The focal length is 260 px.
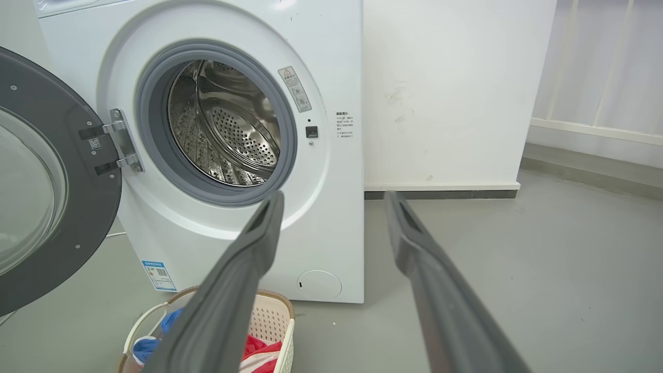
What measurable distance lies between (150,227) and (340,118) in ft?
1.80

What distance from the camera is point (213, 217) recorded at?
618mm

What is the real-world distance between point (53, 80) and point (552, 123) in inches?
76.94

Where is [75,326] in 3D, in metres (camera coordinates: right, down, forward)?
(-0.721, 0.409, 0.693)

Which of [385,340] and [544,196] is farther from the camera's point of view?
[544,196]

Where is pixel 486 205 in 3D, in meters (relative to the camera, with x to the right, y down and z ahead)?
(0.677, 0.094, 1.084)

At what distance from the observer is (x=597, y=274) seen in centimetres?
71.0

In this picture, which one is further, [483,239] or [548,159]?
[548,159]

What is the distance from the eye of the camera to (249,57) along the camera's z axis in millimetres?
455

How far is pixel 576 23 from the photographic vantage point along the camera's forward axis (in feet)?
3.74

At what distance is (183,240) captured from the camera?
25.21 inches

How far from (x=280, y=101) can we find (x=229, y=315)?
1.498 ft

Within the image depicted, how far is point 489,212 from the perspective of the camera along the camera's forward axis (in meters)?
1.04

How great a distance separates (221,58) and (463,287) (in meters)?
0.51

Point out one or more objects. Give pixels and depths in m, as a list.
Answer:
- door (46,181): 0.438 m

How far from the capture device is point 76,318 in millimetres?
718

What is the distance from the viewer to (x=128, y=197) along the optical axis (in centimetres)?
60.3

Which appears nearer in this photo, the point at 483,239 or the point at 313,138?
the point at 313,138
